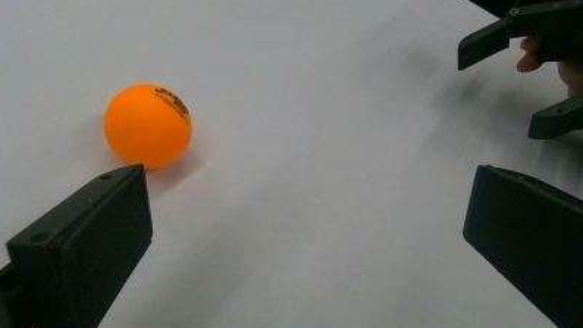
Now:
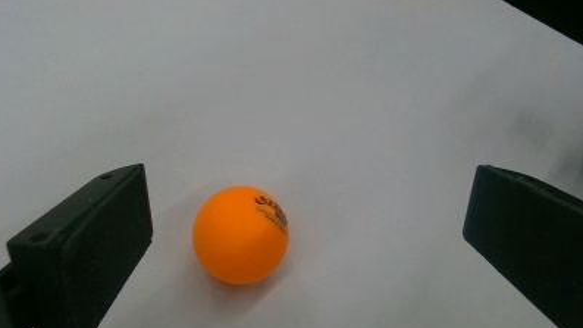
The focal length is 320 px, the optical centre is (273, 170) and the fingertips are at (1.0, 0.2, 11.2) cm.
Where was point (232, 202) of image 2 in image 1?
[135, 93]
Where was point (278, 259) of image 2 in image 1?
[180, 142]
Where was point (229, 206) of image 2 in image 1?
[132, 96]
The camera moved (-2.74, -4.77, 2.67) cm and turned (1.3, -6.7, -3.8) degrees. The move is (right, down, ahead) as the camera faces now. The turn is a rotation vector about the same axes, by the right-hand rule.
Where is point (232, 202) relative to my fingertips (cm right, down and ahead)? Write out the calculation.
Match in image 1: (135, 93)
Lens distortion: small
Corrected for the turn = (135, 93) rotated by (-1.3, 6.7, 3.8) degrees = (183, 96)
Shift in y = 96 - 202 = -106 px
Pixels from centre = 96 - 170 = -74 px
Depth = (focal length * move down - pixels from centre * move ahead) / shift = (320 * (-4.77) - (-74) * 2.67) / (-106) = (-1526.4 - (-197.58)) / (-106) = -1328.82 / (-106) = 12.5 cm
Right of the camera = (x - centre x) * depth / focal length = (232 - 273) * 12.5 / 320 = -1.6 cm
Down from the camera = (y - centre y) * depth / focal length = (202 - 170) * 12.5 / 320 = 1.2 cm
From the fingertips = (right, down, depth) - fingertips = (-1.6, 1.2, 12.5) - (1.0, 0.2, 11.2) = (-2.6, 1.0, 1.3) cm
Would the fingertips close on that exact spot? maybe
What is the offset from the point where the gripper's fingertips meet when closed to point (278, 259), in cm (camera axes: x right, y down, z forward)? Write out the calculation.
Match in image 1: (180, 142)
Lens distortion: small
Corrected for the turn = (180, 142) rotated by (-1.3, 6.7, 3.8) degrees = (221, 145)
Shift in y = 145 - 259 = -114 px
Pixels from centre = 145 - 170 = -25 px
Depth = (focal length * move down - pixels from centre * move ahead) / shift = (320 * (-4.77) - (-25) * 2.67) / (-114) = (-1526.4 - (-66.75)) / (-114) = -1459.65 / (-114) = 12.8 cm
Right of the camera = (x - centre x) * depth / focal length = (278 - 273) * 12.8 / 320 = 0.2 cm
Down from the camera = (y - centre y) * depth / focal length = (259 - 170) * 12.8 / 320 = 3.6 cm
From the fingertips = (right, down, depth) - fingertips = (0.2, 3.6, 12.8) - (1.0, 0.2, 11.2) = (-0.8, 3.4, 1.6) cm
Would the fingertips close on that exact spot? no
